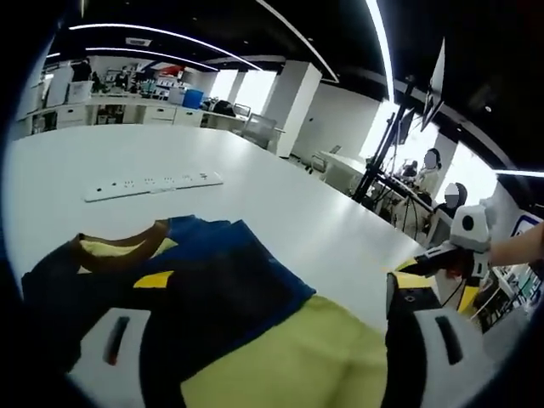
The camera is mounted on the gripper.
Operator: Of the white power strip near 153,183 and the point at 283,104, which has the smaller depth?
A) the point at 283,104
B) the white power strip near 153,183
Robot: B)
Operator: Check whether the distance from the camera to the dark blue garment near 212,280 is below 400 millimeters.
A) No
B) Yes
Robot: B)
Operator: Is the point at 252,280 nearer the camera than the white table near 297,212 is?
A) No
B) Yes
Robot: B)
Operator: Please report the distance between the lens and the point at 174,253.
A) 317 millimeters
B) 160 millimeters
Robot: B)
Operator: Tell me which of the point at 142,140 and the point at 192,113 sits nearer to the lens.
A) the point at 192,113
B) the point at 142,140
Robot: B)
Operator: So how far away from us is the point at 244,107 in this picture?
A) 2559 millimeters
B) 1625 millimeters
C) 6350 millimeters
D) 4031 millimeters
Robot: D)
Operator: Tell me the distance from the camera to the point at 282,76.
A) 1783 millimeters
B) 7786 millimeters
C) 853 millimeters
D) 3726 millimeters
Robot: D)
